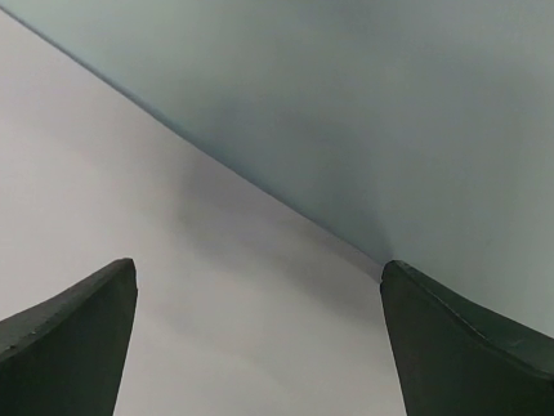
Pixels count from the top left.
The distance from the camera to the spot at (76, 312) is 10.2cm.
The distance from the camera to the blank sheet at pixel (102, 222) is 20.7cm.
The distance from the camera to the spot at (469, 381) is 8.9cm.
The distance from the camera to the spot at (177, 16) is 16.4cm.
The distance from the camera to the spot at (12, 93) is 20.3cm.
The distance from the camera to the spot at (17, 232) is 23.1cm.
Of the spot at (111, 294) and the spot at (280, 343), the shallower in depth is the spot at (111, 294).
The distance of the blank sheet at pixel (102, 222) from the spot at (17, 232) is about 5.4cm.
